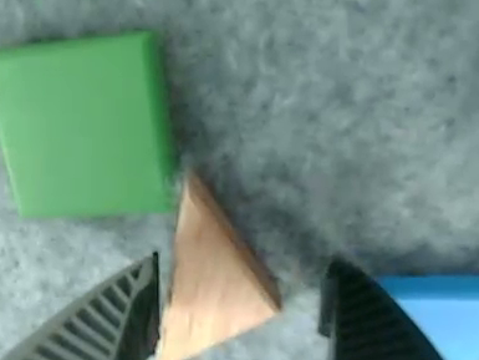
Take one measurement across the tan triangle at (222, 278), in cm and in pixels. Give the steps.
Actual size ≈ 2.1 cm
Opposite edges: (175, 271), (278, 287)
Size in the image = √((278 - 175)² + (287 - 271)²) = 104 px
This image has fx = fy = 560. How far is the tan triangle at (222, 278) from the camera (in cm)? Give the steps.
Distance = focal length · actual size / size in the image = 560 · 2.1 / 104 = 11.3 cm
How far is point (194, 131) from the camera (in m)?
0.105
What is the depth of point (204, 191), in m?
0.108
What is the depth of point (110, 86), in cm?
9.9
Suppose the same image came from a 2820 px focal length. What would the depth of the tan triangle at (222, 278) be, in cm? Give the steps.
Distance = focal length · actual size / size in the image = 2820 · 2.1 / 104 = 56.9 cm
